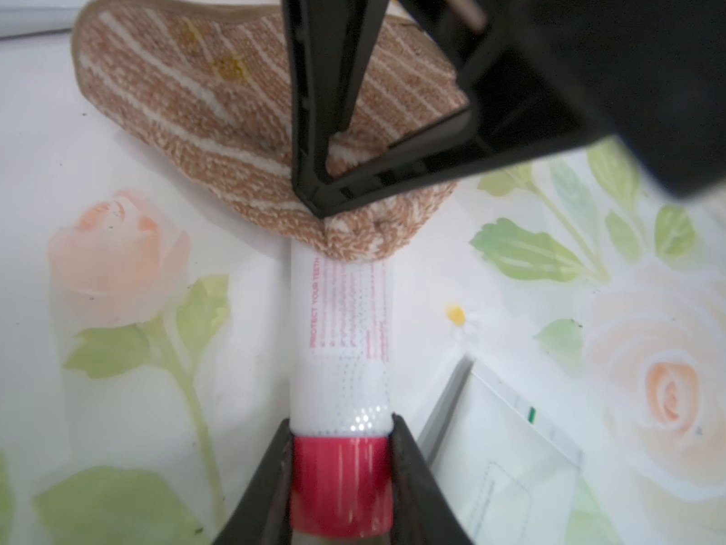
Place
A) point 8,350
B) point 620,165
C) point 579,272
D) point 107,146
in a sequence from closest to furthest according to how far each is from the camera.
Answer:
point 8,350 → point 107,146 → point 579,272 → point 620,165

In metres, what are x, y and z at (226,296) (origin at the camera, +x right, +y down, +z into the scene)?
(-0.048, 0.008, 0.105)

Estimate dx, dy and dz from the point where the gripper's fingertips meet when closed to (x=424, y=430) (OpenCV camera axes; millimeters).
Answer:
(26, 2, 10)

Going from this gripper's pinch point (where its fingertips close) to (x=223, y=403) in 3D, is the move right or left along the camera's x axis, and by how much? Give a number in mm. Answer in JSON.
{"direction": "left", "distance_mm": 39}

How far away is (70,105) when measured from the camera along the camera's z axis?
11.4cm

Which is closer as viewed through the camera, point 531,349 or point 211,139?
point 211,139

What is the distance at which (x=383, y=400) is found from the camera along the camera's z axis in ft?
0.288

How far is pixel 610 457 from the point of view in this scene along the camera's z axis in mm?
118

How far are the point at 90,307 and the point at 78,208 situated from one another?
3.6cm

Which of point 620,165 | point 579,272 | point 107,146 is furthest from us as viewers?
point 620,165

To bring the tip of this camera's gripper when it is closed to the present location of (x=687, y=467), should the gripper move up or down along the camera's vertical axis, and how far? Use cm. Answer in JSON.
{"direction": "down", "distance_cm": 2.1}

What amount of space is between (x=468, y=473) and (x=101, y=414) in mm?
117

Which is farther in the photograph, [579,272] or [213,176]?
[579,272]

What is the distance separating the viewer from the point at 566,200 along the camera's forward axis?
0.156 m

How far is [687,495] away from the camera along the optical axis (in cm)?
12.0

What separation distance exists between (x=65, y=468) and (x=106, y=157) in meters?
0.099

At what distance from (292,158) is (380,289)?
46 mm

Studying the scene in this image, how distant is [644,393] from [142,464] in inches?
7.19

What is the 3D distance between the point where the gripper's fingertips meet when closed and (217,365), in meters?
0.047

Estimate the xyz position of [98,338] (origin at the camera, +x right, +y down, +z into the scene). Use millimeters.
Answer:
(-85, 20, 93)

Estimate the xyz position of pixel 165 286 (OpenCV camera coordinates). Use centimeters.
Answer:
(-6.8, 0.4, 10.2)

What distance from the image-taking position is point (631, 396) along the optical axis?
12.8 centimetres

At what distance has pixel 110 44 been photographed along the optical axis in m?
0.094

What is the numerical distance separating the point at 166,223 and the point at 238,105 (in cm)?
4.8

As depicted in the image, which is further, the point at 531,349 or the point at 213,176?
the point at 531,349

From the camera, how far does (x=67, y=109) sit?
0.114m

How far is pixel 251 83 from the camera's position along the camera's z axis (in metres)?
0.106
